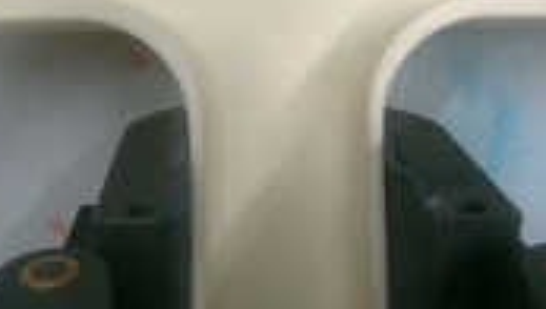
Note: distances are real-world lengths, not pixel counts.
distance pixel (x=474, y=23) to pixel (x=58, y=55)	6 centimeters
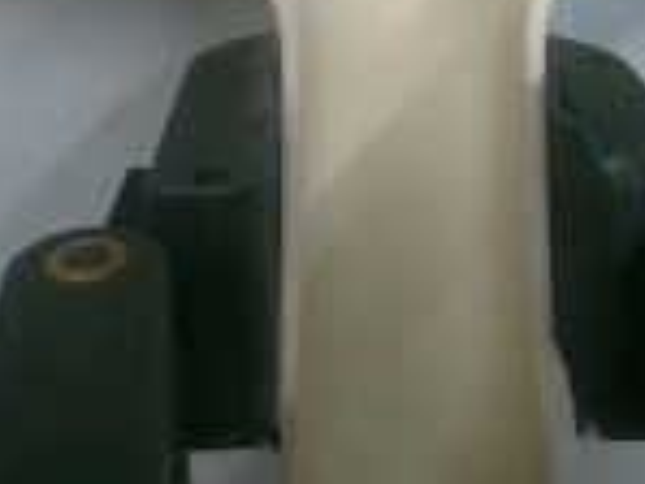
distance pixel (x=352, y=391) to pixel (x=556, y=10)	5 centimeters
